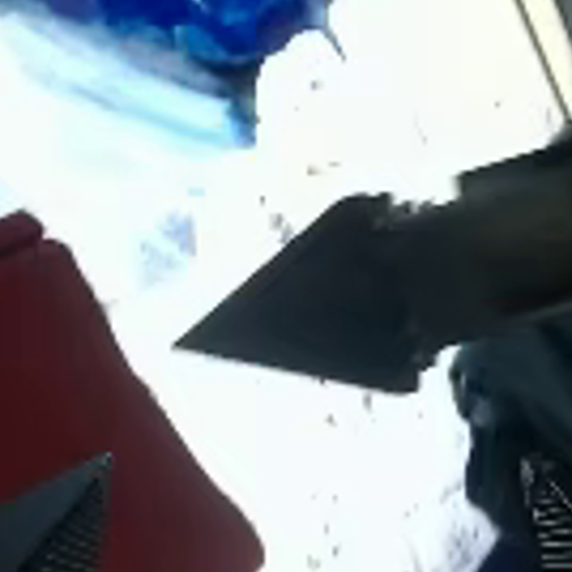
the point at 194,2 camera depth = 52 cm
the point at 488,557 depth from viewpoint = 56 cm
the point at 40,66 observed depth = 44 cm
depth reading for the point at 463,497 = 56 cm
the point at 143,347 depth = 43 cm
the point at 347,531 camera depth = 49 cm
